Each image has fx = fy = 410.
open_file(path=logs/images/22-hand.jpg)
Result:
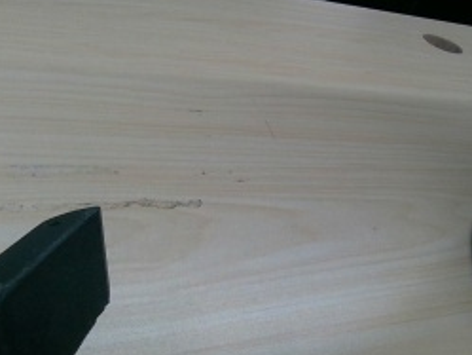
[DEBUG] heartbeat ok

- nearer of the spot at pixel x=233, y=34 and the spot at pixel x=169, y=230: The spot at pixel x=169, y=230
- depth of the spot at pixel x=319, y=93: 316 mm
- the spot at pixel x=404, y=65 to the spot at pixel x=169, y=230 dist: 320 mm
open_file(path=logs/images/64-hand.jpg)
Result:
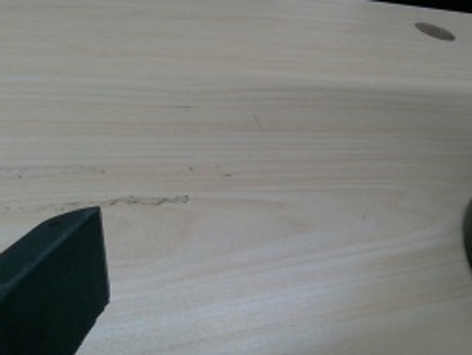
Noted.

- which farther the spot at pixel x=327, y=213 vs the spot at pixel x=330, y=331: The spot at pixel x=327, y=213
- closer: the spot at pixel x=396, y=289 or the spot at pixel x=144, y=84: The spot at pixel x=396, y=289
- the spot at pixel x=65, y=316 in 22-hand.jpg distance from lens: 74 mm
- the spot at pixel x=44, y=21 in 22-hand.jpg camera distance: 315 mm
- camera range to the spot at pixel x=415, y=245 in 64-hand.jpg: 202 mm
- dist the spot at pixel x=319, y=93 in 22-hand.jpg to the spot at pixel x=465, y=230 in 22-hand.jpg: 146 mm
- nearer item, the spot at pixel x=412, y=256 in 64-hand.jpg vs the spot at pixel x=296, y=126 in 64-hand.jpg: The spot at pixel x=412, y=256 in 64-hand.jpg
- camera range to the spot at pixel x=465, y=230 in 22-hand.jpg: 226 mm
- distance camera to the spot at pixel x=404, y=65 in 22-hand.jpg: 400 mm
